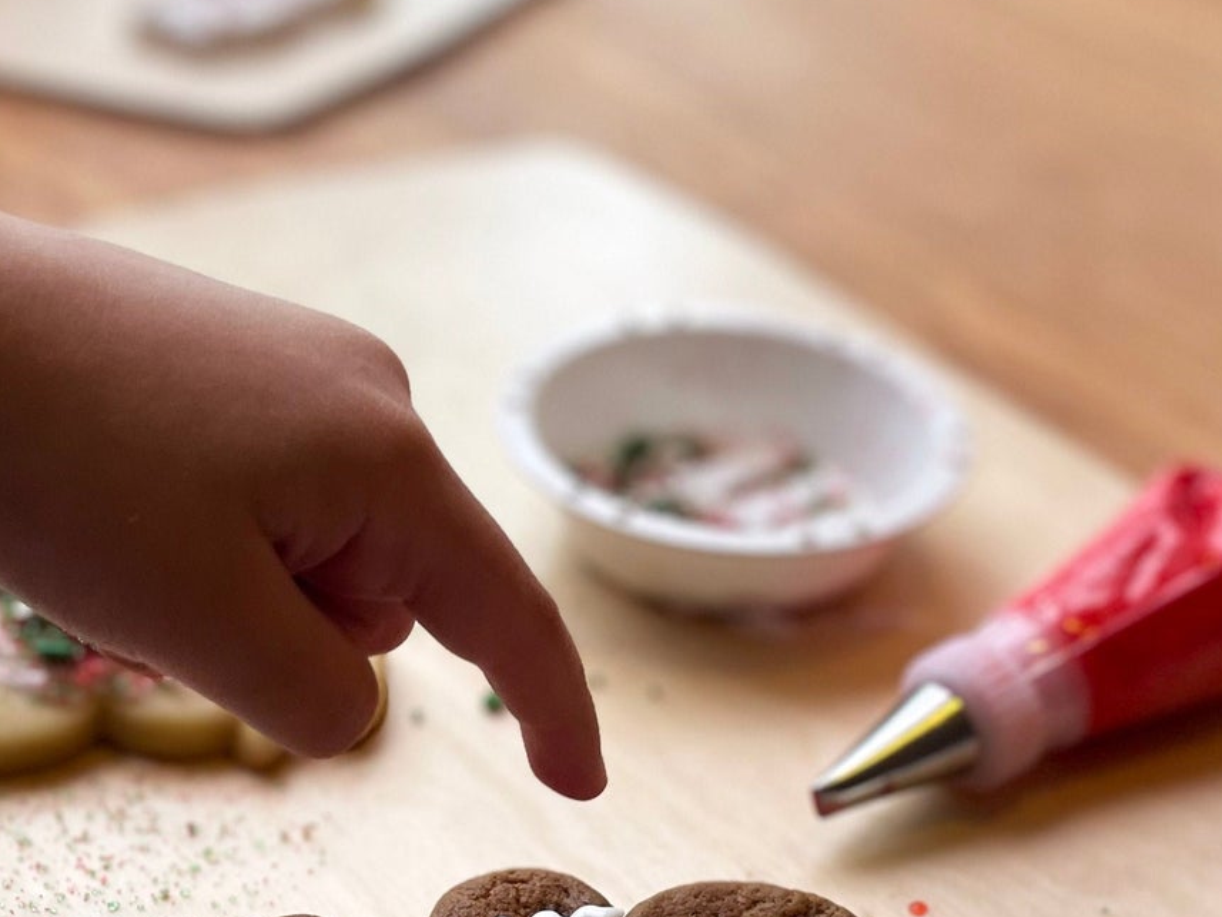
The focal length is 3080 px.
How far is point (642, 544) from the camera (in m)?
0.611
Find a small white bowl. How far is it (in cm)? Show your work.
Location: (737, 404)
Endpoints: (502, 429), (964, 469)
Size in the image = √((964 - 502)² + (469 - 429)²) = 464 px
True size ≈ 10.0 cm
Depth = focal length × true size / size in the image = 3080 × 10.0 / 464 = 66.4 cm
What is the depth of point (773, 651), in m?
0.625
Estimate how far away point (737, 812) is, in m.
0.582
